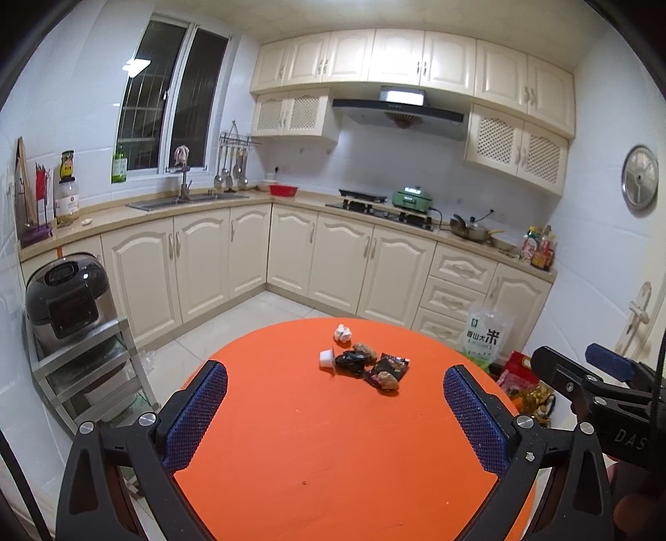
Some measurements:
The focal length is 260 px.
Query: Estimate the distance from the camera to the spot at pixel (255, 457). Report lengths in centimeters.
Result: 28 centimetres
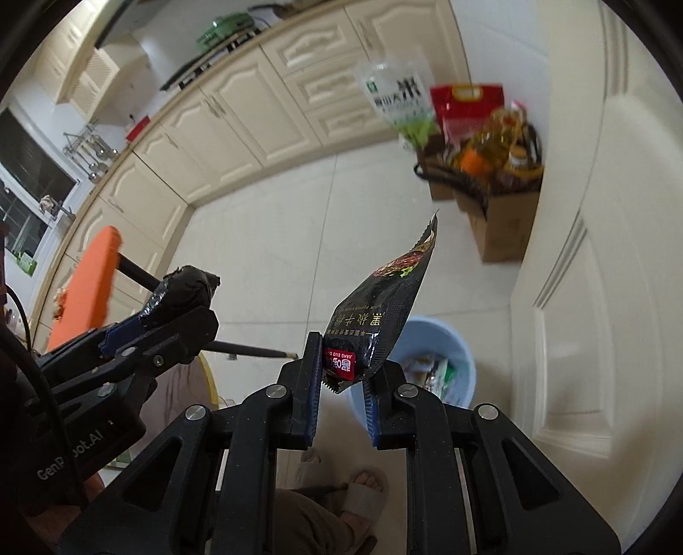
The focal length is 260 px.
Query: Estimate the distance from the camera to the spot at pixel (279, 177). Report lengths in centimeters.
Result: 147 centimetres
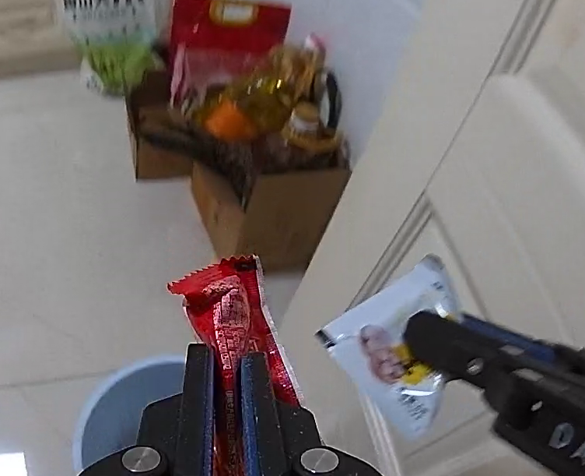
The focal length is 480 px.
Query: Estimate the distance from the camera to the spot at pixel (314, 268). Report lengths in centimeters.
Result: 76 centimetres
